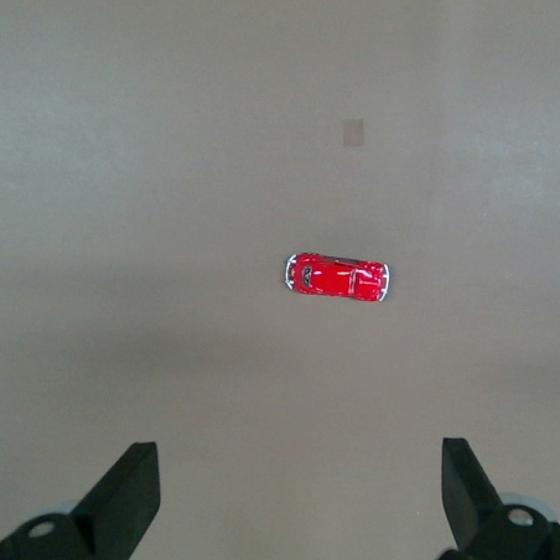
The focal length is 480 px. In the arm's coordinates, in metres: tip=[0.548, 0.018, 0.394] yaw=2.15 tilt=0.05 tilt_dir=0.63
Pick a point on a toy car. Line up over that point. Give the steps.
Toy car: pixel (311, 274)
Spot straight below the gripper: (323, 277)
Gap right in the picture ~ -0.013 m
Gap up in the picture ~ 0.004 m
Picture right, in the arm's axes = (cos(yaw), sin(yaw)) = (cos(2.15), sin(2.15)) = (-0.547, 0.837)
Picture up, in the arm's axes = (-sin(yaw), cos(yaw)) = (-0.837, -0.547)
Move = gap right * picture right + gap up * picture up = -0.013 * (-0.547, 0.837) + 0.004 * (-0.837, -0.547) = (0.004, -0.013) m
Goal = tip + move = (0.548, 0.018) + (0.004, -0.013) = (0.552, 0.005) m
Distance to move = sqrt(0.004**2 + (-0.013)**2) = 0.014 m
Lined up before the move (within 0.02 m)? 0.014 < 0.02, so yes
